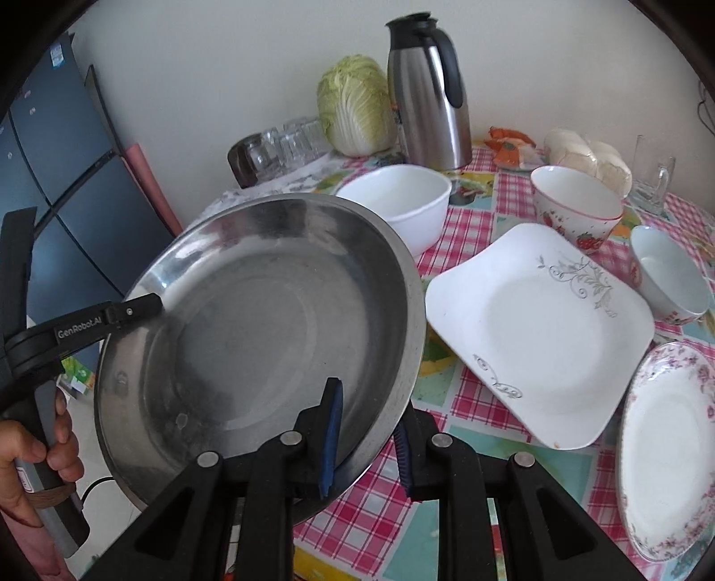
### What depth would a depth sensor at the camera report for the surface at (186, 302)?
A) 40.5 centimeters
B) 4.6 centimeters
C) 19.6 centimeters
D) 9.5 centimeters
C

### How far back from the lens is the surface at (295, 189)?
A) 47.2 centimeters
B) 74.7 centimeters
A

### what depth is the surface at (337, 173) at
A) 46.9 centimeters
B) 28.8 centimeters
A

